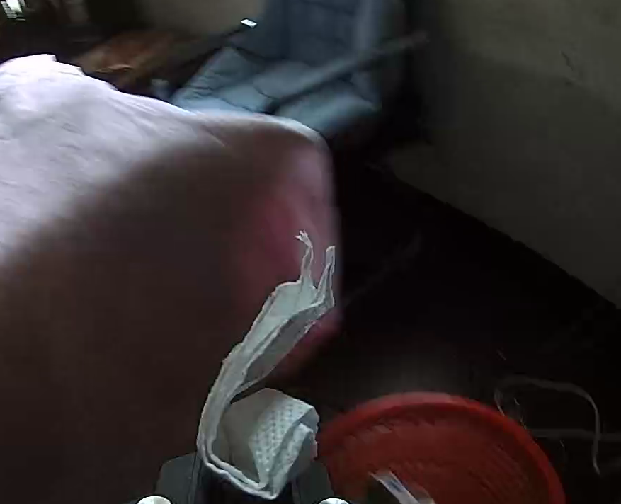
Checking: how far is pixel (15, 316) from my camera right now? Roughly 174mm.
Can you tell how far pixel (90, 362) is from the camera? Roughly 212mm.
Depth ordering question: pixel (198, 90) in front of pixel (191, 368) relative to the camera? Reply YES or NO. NO.
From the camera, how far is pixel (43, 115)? Roughly 300mm.
